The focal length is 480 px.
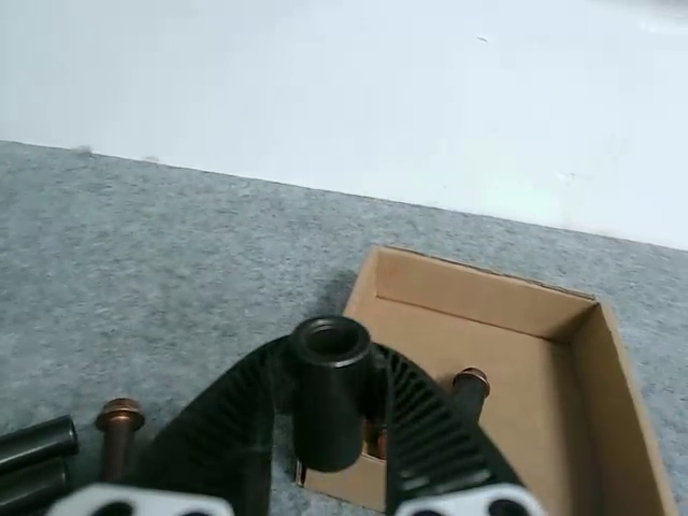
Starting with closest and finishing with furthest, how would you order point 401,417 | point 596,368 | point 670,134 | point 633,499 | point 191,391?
point 401,417
point 633,499
point 191,391
point 596,368
point 670,134

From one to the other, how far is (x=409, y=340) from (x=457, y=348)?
31 mm

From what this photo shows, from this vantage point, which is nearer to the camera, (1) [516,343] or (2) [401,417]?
(2) [401,417]

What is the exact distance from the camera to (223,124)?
434 millimetres

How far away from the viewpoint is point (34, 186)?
38.9 centimetres

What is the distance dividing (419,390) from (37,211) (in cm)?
36.6

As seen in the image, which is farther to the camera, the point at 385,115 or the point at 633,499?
the point at 385,115

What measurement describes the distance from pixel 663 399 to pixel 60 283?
15.01 inches

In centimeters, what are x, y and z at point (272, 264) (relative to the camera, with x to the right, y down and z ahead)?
(-6.1, 0.5, 35.3)

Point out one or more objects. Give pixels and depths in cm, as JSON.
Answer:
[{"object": "box", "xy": [603, 397], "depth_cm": 26.7}]

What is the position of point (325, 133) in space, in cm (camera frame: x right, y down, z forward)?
(-2.8, -11.2, 43.5)

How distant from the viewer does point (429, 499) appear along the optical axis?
75mm

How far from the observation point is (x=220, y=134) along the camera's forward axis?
0.439m

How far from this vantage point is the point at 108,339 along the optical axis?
27.2 centimetres

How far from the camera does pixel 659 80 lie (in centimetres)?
39.9

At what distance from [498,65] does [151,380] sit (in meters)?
0.345

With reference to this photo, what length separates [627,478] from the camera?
22.5 cm

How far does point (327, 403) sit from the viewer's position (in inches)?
4.48
